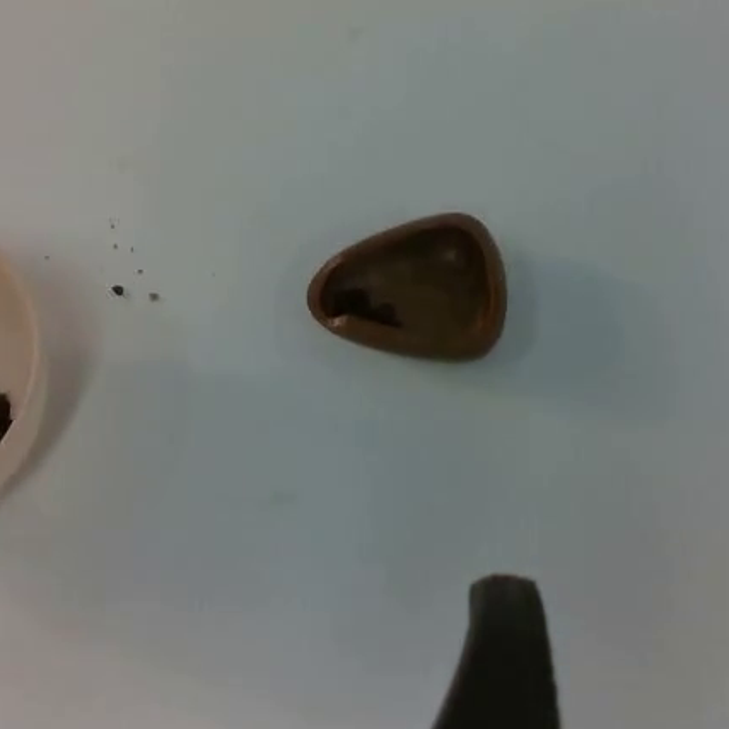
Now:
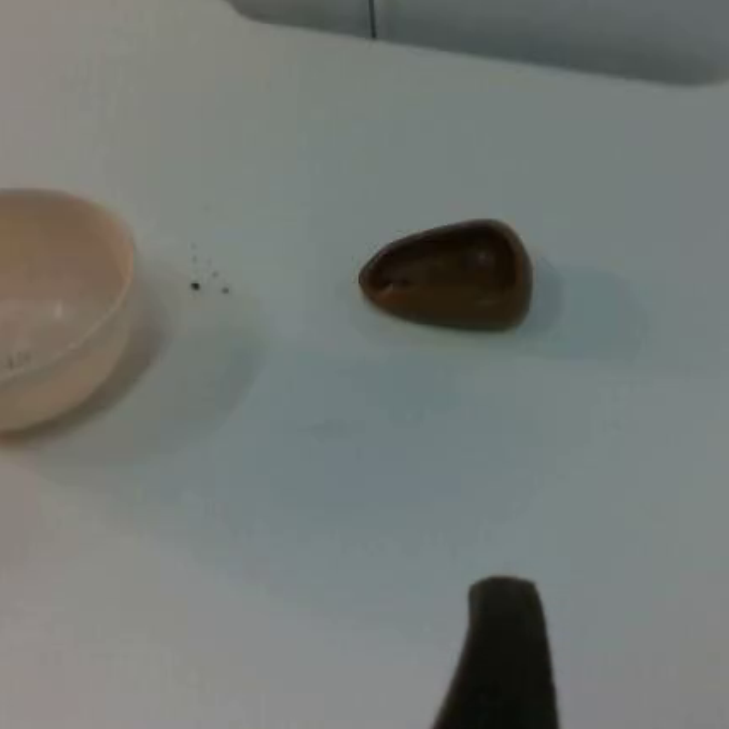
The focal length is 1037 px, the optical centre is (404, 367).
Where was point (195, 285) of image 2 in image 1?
[117, 289]
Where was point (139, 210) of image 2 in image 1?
[41, 174]
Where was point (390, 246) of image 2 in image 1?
[342, 255]
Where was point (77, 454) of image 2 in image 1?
[3, 543]
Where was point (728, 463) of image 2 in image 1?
[718, 546]
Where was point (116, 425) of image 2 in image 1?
[44, 502]
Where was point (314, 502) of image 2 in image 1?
[271, 606]
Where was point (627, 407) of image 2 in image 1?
[612, 469]
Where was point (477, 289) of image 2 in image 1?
[445, 319]
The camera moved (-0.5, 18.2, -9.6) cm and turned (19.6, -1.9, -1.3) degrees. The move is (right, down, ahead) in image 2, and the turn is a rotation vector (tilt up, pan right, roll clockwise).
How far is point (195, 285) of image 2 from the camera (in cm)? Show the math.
Same point in image 1: (117, 289)
Lens distortion: small
Without the rotation = (117, 289) rotated by (-19.6, 1.9, 1.3) degrees = (143, 643)
Parallax in y = 643 - 285 = 358 px
Pixels from centre = 643 - 367 = 276 px
Depth = (focal length · move down - pixels from centre · move ahead) / parallax = (1037 · 18.2 - 276 · (-9.6)) / 358 = (18873.4 - (-2649.6)) / 358 = 21523 / 358 = 60.1 cm
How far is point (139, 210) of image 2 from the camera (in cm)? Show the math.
Same point in image 1: (41, 174)
Lens distortion: small
Without the rotation = (41, 174) rotated by (-19.6, 1.9, 1.3) degrees = (82, 525)
Parallax in y = 525 - 210 = 315 px
Pixels from centre = 525 - 367 = 158 px
Depth = (focal length · move down - pixels from centre · move ahead) / parallax = (1037 · 18.2 - 158 · (-9.6)) / 315 = (18873.4 - (-1516.8)) / 315 = 20390.2 / 315 = 64.7 cm
